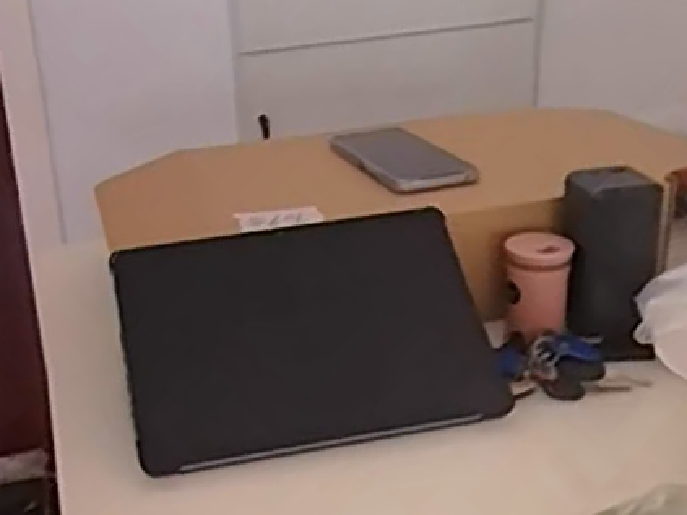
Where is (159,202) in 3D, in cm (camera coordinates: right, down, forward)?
(-17.6, -5.3, 85.6)

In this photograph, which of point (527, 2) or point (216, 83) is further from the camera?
point (527, 2)

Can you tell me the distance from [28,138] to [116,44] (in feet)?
0.755

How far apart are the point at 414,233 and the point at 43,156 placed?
3.448 ft

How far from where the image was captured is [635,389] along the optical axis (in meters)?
0.688

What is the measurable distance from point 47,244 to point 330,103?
0.563 m

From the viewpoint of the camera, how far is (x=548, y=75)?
1.750 metres

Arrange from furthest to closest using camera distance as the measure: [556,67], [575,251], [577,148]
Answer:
[556,67], [577,148], [575,251]

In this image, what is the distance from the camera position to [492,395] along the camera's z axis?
2.158 feet

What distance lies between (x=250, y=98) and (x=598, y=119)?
816 millimetres

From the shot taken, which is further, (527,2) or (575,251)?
(527,2)

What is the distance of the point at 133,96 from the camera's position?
1.608m

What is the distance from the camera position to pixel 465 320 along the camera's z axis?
68.7cm

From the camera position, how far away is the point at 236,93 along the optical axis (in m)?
1.575

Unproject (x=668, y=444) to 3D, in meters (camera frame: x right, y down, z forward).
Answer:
(0.211, 0.122, 0.645)

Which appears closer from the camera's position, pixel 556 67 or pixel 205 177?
pixel 205 177

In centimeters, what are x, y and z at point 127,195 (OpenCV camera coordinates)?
(-20.7, -5.9, 85.1)

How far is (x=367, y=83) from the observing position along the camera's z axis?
160.3 centimetres

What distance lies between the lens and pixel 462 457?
2.019ft

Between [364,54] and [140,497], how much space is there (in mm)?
1138

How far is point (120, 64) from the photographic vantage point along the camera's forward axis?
5.213 ft

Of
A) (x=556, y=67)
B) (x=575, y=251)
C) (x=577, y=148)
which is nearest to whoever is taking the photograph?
(x=575, y=251)

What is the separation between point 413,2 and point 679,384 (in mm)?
1280
